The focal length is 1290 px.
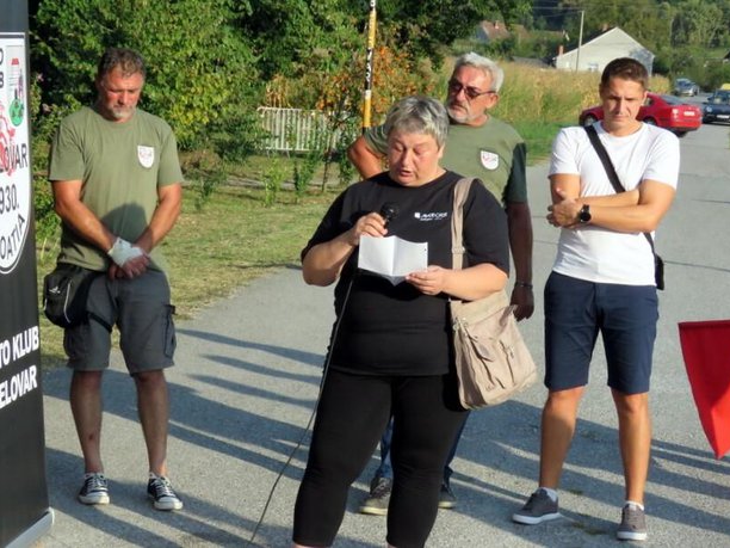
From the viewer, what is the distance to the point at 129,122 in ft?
17.8

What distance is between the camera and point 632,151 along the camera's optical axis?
5.27 metres

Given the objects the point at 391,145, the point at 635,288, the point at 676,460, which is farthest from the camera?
the point at 676,460

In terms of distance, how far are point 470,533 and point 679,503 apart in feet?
3.67

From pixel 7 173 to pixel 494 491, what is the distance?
110 inches

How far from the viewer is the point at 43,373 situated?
7.71m

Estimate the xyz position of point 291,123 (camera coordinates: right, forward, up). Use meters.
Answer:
(-1.32, 23.13, 2.71)

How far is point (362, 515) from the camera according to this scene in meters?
5.56

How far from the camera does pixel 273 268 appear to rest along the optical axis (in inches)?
475

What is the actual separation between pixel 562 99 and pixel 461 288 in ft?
151

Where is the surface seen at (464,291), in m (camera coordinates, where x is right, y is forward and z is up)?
(0.33, 4.20, -0.06)

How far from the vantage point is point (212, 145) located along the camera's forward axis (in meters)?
16.9

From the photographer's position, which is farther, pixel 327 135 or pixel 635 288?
pixel 327 135

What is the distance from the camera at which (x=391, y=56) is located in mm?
20958

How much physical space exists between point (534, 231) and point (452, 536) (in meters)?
10.6

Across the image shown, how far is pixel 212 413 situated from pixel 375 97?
1315 cm

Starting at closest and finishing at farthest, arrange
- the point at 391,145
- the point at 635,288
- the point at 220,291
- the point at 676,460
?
the point at 391,145, the point at 635,288, the point at 676,460, the point at 220,291

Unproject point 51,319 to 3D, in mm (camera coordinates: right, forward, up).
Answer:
(-1319, 5403, -191)

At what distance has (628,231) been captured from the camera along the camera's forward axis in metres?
5.20

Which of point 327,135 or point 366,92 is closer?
point 366,92

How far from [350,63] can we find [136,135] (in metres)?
14.9

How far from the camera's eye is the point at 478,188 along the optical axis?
4335 mm

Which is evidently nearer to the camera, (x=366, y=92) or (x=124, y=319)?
(x=124, y=319)
